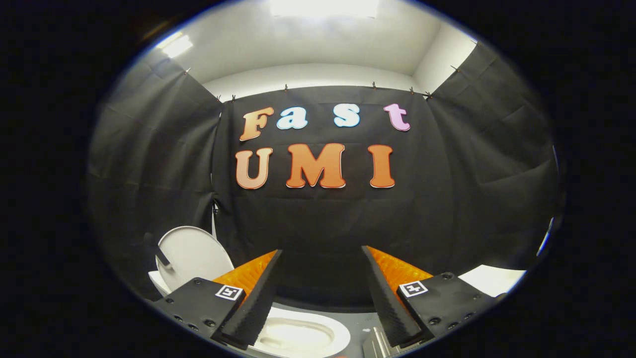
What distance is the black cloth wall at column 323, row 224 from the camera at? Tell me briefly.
997 mm.

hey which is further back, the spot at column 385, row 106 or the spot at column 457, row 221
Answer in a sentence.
My answer is the spot at column 385, row 106.

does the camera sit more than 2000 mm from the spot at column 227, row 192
no

